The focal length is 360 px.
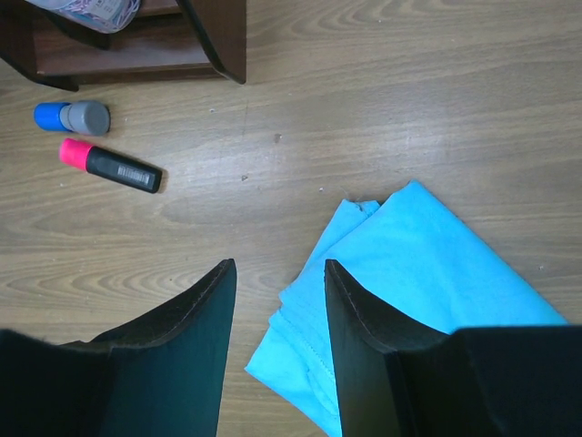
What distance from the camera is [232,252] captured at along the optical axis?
1.098ft

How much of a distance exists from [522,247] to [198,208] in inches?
10.91

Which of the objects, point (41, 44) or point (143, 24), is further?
point (41, 44)

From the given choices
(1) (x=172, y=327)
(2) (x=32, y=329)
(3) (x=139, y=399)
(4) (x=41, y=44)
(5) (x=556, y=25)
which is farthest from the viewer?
(2) (x=32, y=329)

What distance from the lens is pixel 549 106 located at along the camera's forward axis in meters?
0.261

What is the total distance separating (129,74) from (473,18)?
30.2cm

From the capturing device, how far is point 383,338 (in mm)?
69

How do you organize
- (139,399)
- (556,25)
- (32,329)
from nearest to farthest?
(139,399) < (556,25) < (32,329)

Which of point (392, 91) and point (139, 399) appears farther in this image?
point (392, 91)

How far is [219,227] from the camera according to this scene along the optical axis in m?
0.335

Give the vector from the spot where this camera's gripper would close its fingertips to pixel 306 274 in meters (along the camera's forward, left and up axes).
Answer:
(0.146, -0.016, -0.025)

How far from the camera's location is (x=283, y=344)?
0.318 m

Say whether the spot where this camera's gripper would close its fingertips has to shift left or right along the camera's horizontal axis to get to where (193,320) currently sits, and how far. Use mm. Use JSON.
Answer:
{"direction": "left", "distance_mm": 19}

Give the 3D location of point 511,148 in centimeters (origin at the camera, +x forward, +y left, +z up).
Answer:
(27.0, -16.7, 5.5)

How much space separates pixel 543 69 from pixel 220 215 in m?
0.283

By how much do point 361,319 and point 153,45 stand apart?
0.936 ft

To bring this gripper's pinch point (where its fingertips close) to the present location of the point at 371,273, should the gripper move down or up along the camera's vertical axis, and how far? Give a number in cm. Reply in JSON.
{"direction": "down", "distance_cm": 2.2}

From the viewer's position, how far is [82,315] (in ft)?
1.262

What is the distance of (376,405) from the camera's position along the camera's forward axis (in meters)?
0.061

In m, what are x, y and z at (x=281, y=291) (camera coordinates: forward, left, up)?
(0.302, 0.010, -0.060)

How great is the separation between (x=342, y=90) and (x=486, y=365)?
291 millimetres

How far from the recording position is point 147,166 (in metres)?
0.337

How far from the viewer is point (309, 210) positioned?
12.32 inches

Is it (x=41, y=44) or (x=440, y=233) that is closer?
(x=440, y=233)

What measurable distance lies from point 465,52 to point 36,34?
1.160 ft

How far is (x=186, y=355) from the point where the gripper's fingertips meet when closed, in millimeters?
70

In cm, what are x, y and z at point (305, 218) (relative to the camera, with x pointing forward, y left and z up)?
(31.5, -1.0, 0.2)
